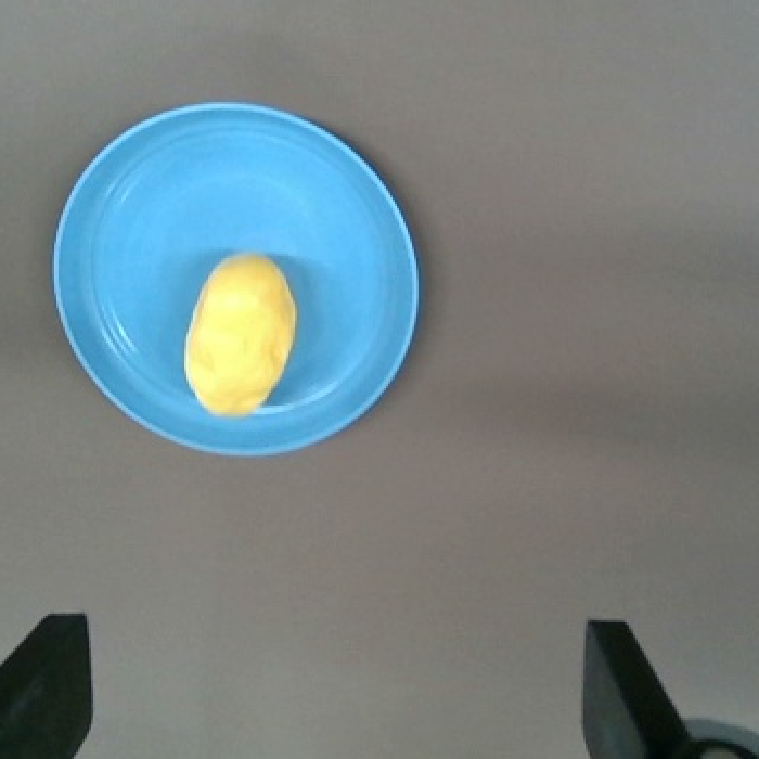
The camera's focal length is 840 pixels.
> How far across, left or right, is the potato from the jaws?
a: left by 6.4 centimetres
b: right by 6.4 centimetres
a: left by 6.4 centimetres
> Advance the TCP 35 centimetres along its approach direction: would it remain short of the potato?
a: No
b: Yes
a: No
> The blue plate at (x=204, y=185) relative to the end effector axis, up/down, as seen from the wrist camera?
a: down by 10.4 centimetres
b: up by 10.4 centimetres
b: up by 10.4 centimetres
> From the wrist camera, does the blue plate show up left or right of the gripper?
a: left
b: right
a: left
> Given the gripper's current pointing direction, how far ahead of the fingertips is the blue plate?
a: 5.6 centimetres
b: 17.4 centimetres
c: 30.8 centimetres
d: 9.9 centimetres
c: 30.8 centimetres
> To aim straight at the potato, how far up or down in the gripper frame should the gripper travel?
a: up by 3.6 centimetres
b: down by 3.6 centimetres
a: up by 3.6 centimetres
